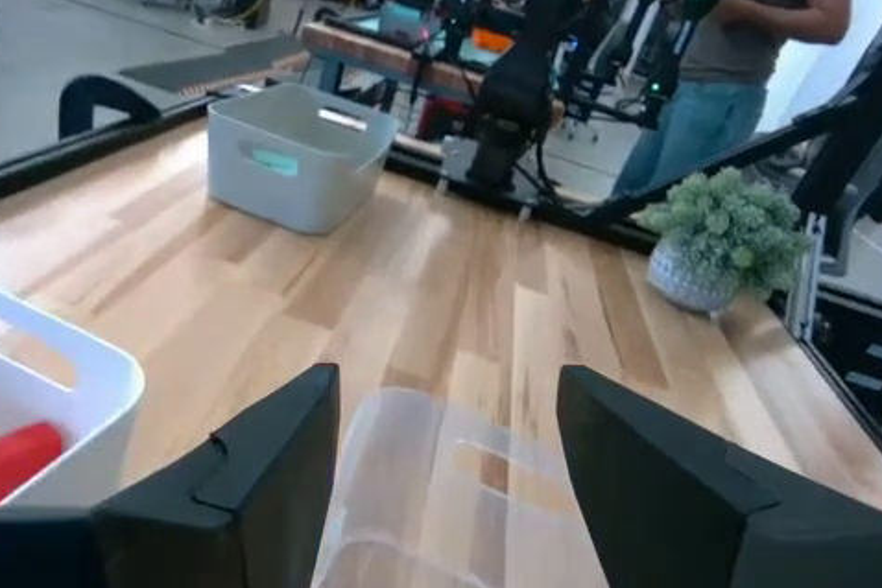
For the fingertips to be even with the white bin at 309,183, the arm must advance 0.422m.
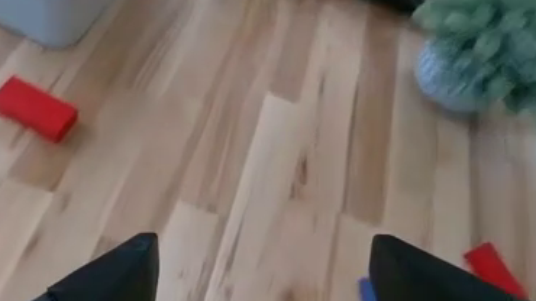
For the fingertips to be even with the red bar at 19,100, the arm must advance 0.272m.
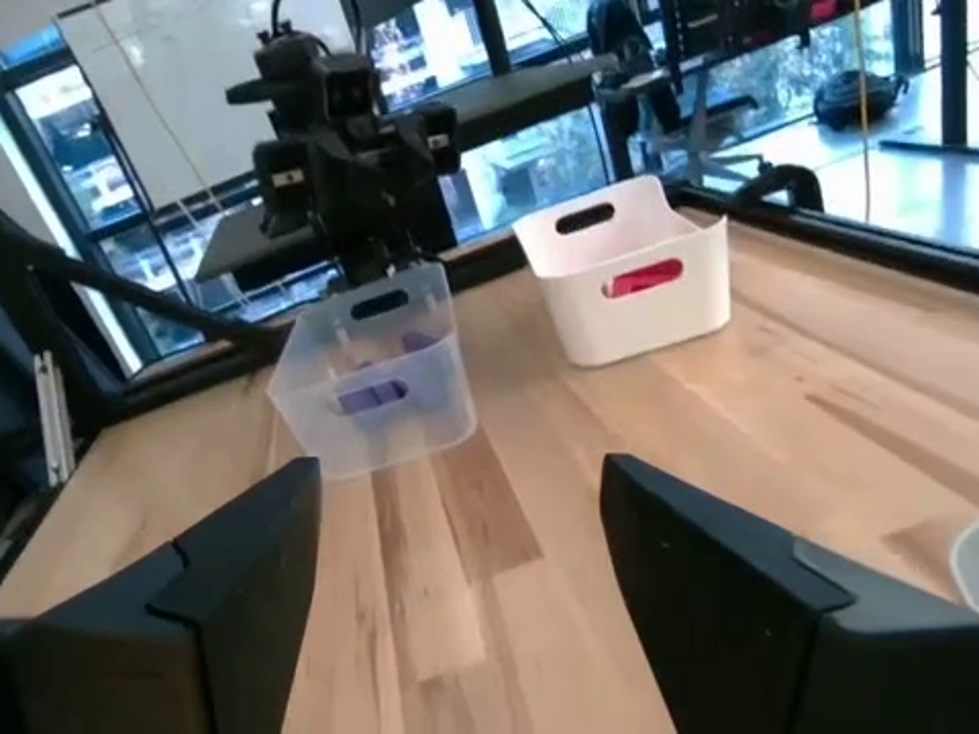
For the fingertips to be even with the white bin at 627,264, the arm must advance 0.362m.
